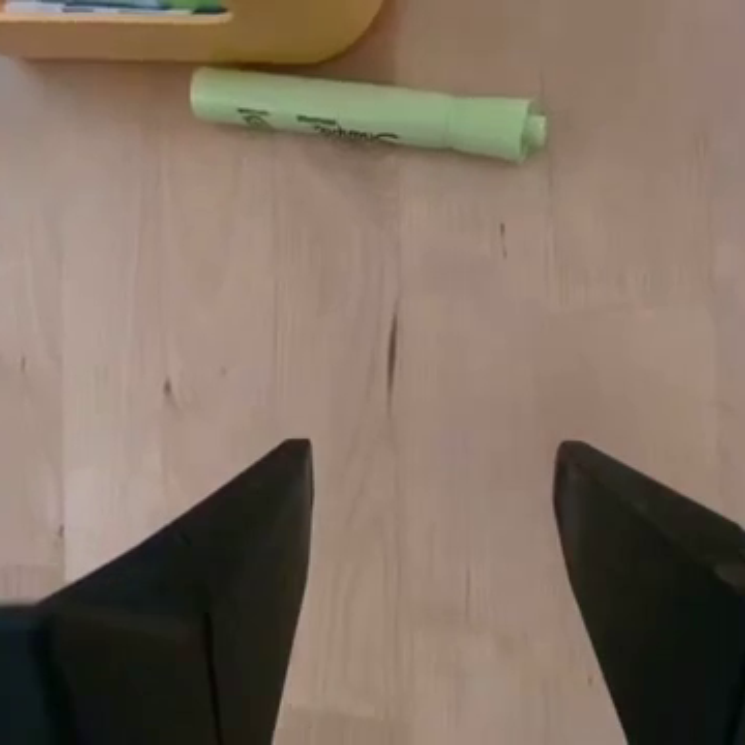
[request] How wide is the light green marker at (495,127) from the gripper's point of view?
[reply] I'd say 1.7 cm.
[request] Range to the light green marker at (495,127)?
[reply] Roughly 20.2 cm.
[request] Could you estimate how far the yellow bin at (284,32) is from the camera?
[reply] Around 20.0 cm.
